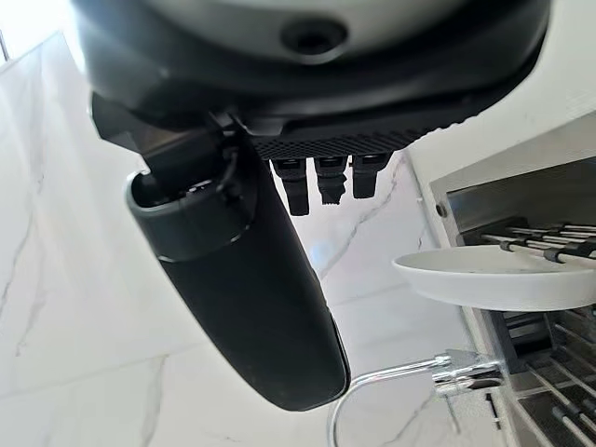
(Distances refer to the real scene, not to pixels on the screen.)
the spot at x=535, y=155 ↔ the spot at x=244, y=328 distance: 22 centimeters
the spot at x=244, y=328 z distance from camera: 7 centimeters
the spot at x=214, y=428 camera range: 60 centimeters
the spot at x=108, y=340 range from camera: 64 centimeters
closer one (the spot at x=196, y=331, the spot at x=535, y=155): the spot at x=535, y=155
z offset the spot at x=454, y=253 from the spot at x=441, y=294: 9 centimeters
